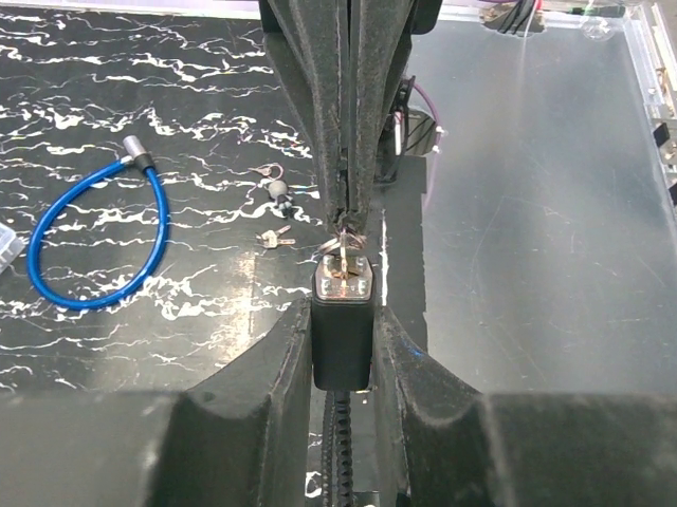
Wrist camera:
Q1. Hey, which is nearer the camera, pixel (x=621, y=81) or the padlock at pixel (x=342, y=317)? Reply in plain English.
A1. Of the padlock at pixel (x=342, y=317) and pixel (x=621, y=81), the one nearer the lens is the padlock at pixel (x=342, y=317).

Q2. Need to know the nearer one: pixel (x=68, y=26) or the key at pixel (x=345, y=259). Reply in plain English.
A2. Between the key at pixel (x=345, y=259) and pixel (x=68, y=26), the nearer to the camera turns out to be the key at pixel (x=345, y=259).

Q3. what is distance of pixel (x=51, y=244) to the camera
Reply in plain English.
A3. The camera is separated from pixel (x=51, y=244) by 61.6 centimetres.

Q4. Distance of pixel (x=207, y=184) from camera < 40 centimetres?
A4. no

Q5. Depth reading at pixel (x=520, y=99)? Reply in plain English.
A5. The distance between the lens and pixel (x=520, y=99) is 75.0 centimetres.

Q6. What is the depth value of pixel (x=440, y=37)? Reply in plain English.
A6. Pixel (x=440, y=37) lies at roughly 80.0 centimetres from the camera.

